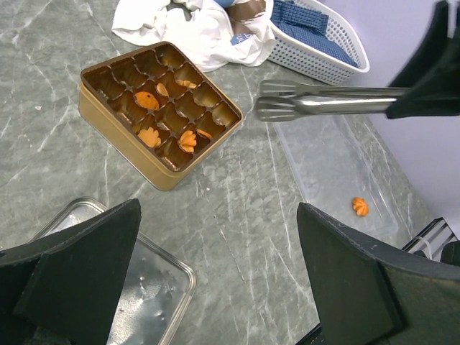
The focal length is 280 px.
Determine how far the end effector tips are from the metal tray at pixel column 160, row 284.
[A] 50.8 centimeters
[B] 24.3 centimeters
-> [B] 24.3 centimeters
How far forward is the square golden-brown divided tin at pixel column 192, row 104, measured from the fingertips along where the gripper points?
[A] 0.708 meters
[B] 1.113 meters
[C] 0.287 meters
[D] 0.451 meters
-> [C] 0.287 meters
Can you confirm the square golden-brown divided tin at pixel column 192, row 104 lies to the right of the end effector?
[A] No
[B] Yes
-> [A] No
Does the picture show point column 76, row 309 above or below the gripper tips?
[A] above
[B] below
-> [B] below
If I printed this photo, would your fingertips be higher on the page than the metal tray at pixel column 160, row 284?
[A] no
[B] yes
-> [B] yes
